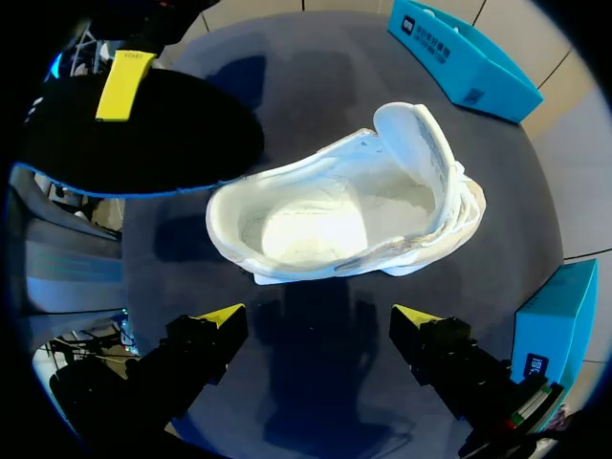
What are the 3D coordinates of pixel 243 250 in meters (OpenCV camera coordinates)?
(-0.047, 0.009, 0.117)

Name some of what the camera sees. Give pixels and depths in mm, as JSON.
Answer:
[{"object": "shoe", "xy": [354, 220], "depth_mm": 195}, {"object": "dark table", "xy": [316, 402], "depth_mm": 187}]

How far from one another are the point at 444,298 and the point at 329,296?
0.148 meters

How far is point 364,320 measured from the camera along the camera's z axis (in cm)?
20.8

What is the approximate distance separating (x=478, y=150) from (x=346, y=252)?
316mm

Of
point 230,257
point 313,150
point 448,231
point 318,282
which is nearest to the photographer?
point 230,257

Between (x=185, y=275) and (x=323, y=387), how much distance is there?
0.221 metres

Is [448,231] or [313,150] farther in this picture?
[313,150]

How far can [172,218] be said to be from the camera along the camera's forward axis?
0.738ft

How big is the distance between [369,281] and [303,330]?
0.300 ft

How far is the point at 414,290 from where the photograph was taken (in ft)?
0.701

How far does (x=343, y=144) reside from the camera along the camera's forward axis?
12.5 cm

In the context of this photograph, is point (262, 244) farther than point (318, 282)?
No

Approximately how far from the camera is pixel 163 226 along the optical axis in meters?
0.223

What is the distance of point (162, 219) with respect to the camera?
0.737 ft

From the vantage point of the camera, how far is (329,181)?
16.9 cm

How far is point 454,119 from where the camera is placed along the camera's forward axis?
0.264 m

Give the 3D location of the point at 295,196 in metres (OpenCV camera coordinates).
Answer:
(-0.021, -0.035, 0.178)
